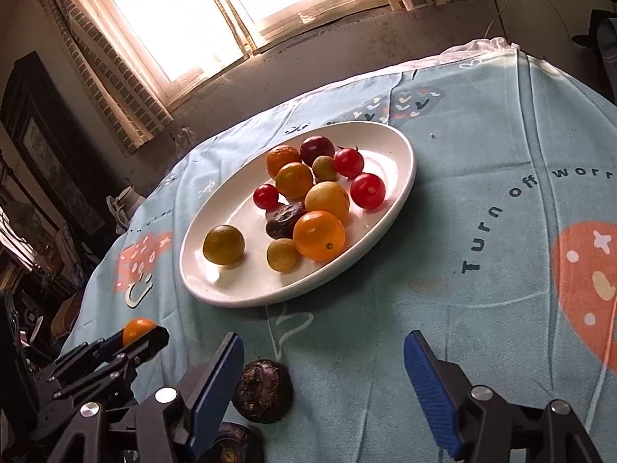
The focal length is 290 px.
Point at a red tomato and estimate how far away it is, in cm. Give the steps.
Location: (367, 188)
Endpoints: (349, 191), (385, 191)
Apparent span = 385 - 349 = 36 px
True span ~ 2.9 cm
Depth = focal length * true span / apparent span = 290 * 2.9 / 36 = 23.4 cm
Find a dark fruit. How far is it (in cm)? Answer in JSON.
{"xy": [262, 398], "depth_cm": 15.9}
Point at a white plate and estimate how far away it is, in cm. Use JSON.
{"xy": [247, 283], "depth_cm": 25.1}
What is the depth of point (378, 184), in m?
0.225
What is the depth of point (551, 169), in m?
0.168
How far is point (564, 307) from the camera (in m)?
0.115
